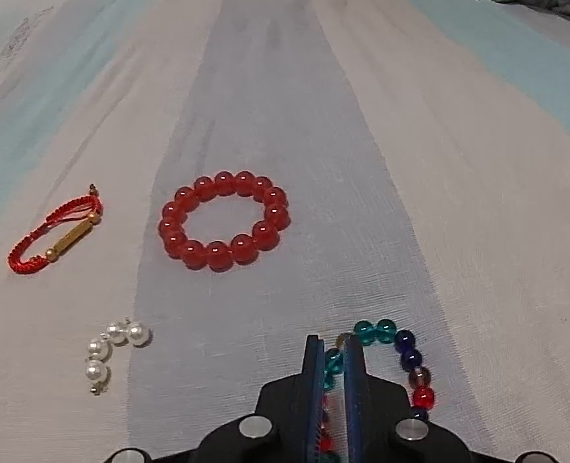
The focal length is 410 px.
Operator: Identify whichever of the point at (292, 308) and the point at (413, 207) lies farther from the camera. Answer in a sentence.
Robot: That's the point at (413, 207).
Operator: Let me know the depth of the point at (449, 154). Give it in inches. Tell me briefly.
Robot: 9.6 inches.
Operator: What's the distance between the point at (449, 154) and the point at (292, 308)? Give it in inches. Tell me briefly.
Robot: approx 5.7 inches
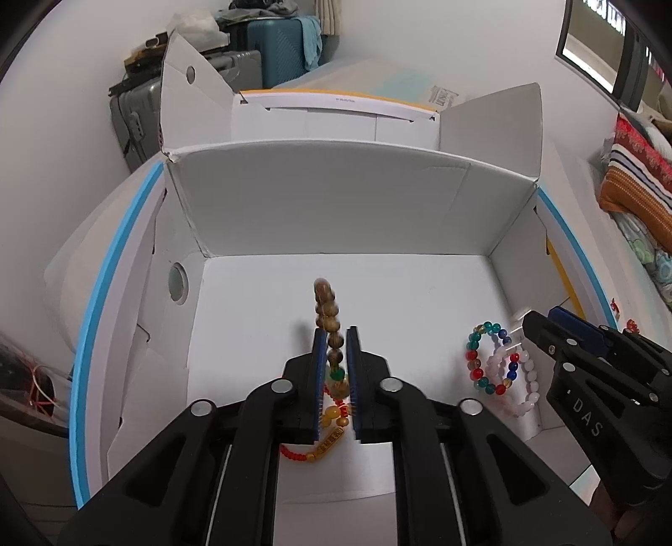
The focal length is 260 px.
Operator: Identify whichever of the point at (498, 395) and the point at (295, 457) lies farther from the camera. Answer in a sentence.
Robot: That's the point at (498, 395).
Operator: Let me know the depth of the point at (493, 314). Give it in inches. Tell me briefly.
Robot: 9.2 inches.
Operator: What's the distance between the point at (493, 314) and the point at (291, 481)? Give it in inches. Tell me briefly.
Robot: approx 9.6 inches
